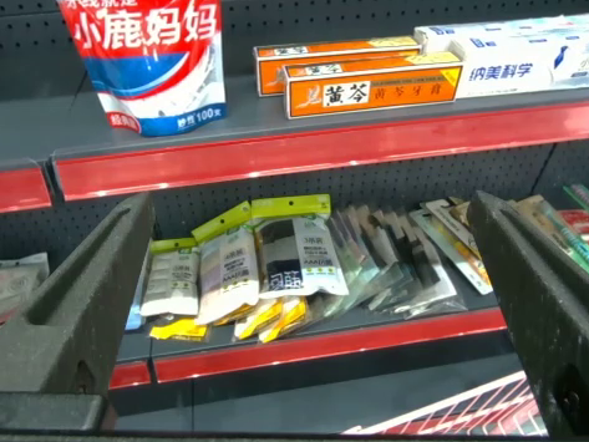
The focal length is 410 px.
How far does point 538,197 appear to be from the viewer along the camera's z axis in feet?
3.10

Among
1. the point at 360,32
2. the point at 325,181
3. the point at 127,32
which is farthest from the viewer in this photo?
the point at 325,181

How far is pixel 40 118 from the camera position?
0.44 m

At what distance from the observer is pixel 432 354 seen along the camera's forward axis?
105.9cm

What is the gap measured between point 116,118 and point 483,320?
2.145ft

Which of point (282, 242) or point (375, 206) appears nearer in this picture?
point (282, 242)

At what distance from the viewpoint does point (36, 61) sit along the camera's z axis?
545mm

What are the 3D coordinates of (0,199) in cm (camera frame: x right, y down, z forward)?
(-28.5, -2.1, 38.4)

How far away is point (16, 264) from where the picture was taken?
0.77 metres

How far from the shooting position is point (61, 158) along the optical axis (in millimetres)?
378

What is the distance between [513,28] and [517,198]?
2.015 ft

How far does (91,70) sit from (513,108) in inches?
16.76

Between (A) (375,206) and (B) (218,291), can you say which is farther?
(A) (375,206)

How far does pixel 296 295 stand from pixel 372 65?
381mm

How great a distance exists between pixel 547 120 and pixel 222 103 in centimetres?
34.4

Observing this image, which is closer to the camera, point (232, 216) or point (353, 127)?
point (353, 127)

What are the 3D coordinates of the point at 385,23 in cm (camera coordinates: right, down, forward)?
(15.0, -33.1, 69.1)

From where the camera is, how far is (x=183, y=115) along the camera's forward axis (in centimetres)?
39.4

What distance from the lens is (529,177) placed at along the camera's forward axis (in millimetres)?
962

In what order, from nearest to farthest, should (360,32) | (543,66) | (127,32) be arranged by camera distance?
1. (127,32)
2. (543,66)
3. (360,32)

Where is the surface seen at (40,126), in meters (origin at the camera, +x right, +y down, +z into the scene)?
(-0.272, -0.101, 0.426)

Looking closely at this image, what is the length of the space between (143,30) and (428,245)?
638mm

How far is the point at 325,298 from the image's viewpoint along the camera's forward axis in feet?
2.24
